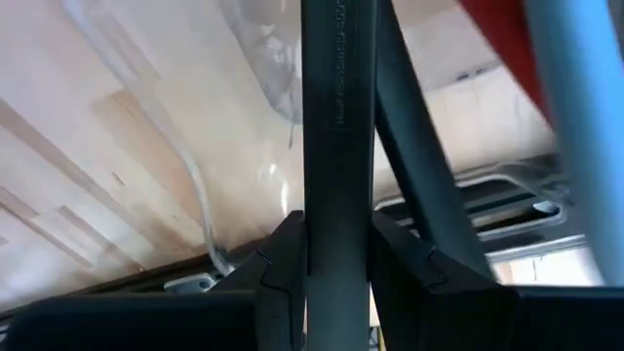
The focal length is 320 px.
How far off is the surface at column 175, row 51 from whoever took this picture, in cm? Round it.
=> 17
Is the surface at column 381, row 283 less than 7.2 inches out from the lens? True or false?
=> true
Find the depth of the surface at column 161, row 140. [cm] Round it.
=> 21
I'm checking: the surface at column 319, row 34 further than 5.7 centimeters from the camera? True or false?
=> true
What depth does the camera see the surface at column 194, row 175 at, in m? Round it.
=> 0.23
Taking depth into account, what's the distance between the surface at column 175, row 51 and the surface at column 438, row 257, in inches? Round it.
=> 7
